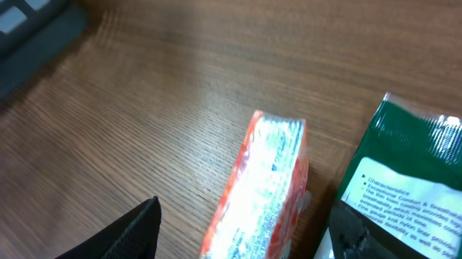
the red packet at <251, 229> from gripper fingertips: 0.3 inches
